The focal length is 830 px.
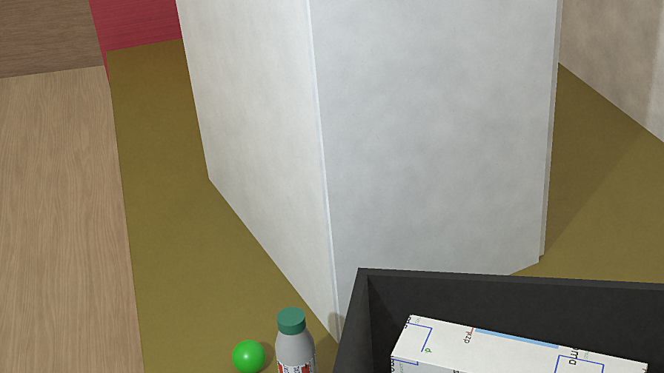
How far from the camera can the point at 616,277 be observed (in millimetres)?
1072

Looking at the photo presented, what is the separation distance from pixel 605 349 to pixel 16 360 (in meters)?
1.548

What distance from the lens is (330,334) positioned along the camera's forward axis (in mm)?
1022

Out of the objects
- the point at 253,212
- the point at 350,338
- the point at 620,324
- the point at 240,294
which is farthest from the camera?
the point at 253,212

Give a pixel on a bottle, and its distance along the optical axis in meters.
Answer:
[294,343], 0.864 meters

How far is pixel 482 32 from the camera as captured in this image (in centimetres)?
88.4

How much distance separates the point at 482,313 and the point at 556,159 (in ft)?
1.800

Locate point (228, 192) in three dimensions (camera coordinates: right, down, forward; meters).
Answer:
(-0.159, 0.009, 1.267)

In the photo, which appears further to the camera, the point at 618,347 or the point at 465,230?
the point at 465,230

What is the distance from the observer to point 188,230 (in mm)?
1238

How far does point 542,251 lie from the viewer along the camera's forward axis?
111.4 cm

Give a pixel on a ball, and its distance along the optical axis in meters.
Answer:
(248, 357), 0.953 meters

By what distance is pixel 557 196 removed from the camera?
123.7 centimetres

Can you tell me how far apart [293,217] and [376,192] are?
0.450 feet

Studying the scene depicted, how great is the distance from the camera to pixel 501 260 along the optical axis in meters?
1.071

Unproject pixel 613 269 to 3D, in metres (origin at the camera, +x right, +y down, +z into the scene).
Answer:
(0.371, 0.109, 1.086)

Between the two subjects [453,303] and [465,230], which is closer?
[453,303]

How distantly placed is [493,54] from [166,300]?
0.535 m

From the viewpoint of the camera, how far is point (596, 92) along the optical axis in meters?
1.507
